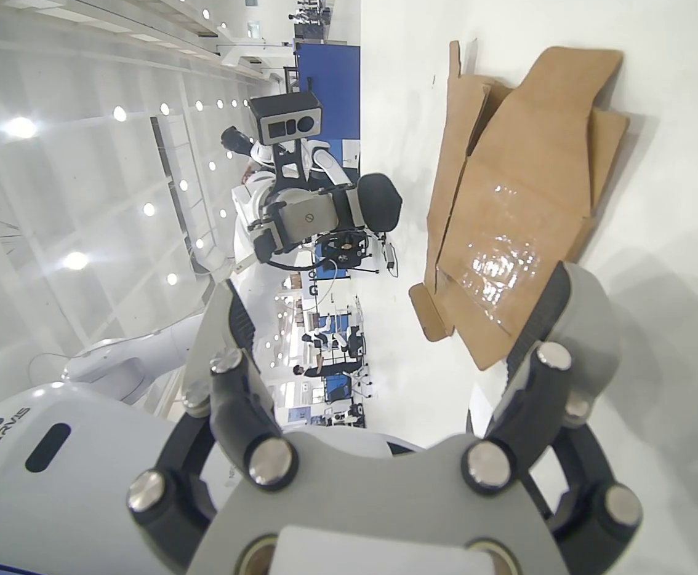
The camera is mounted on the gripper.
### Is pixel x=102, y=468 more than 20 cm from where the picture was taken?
yes

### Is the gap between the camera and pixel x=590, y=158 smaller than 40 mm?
no

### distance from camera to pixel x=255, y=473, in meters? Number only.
0.061

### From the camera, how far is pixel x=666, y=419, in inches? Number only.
3.5

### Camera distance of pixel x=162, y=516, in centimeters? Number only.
6.2

